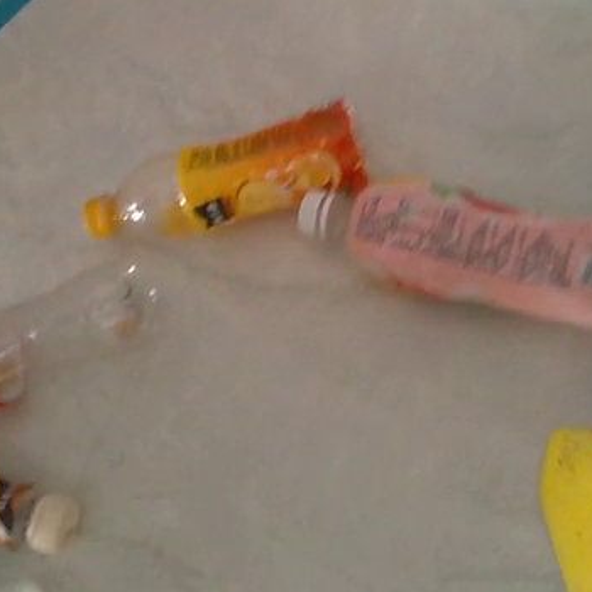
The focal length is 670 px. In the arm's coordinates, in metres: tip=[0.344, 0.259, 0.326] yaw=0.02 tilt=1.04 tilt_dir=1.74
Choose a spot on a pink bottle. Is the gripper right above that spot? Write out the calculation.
Pink bottle: at (440, 242)
Going straight down, the gripper lands at: (407, 590)
Offset right in the picture ~ 0.042 m
Offset up in the picture ~ 0.166 m
Picture right, in the arm's axes = (cos(yaw), sin(yaw)) = (cos(0.02), sin(0.02)) = (1.000, 0.020)
Picture up, in the arm's axes = (-sin(yaw), cos(yaw)) = (-0.020, 1.000)
Move = offset right * picture right + offset up * picture up = 0.042 * (1.000, 0.020) + 0.166 * (-0.020, 1.000) = (0.039, 0.167) m
New position = tip + move = (0.344, 0.259) + (0.039, 0.167) = (0.383, 0.426) m
Distance to move = sqrt(0.039**2 + 0.167**2) = 0.171 m
Lined up (within 0.02 m)? 0.171 >= 0.02, so no
